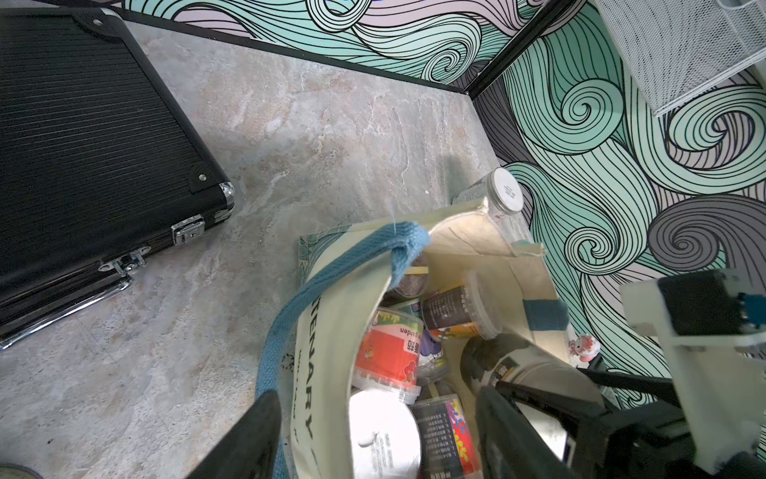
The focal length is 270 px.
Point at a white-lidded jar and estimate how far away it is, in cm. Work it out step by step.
Position in the image: (498, 187)
Endpoints: (477, 181), (502, 219)
Size in pixels = sqrt((502 - 477)^2 + (219 - 181)^2) = 45 px
Actual size: about 8.1 cm
Distance from the camera = focal length * actual size / size in pixels = 270 * 8.1 / 45 = 48.6 cm
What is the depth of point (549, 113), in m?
0.655
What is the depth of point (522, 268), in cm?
27.7
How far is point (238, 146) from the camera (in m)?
0.353
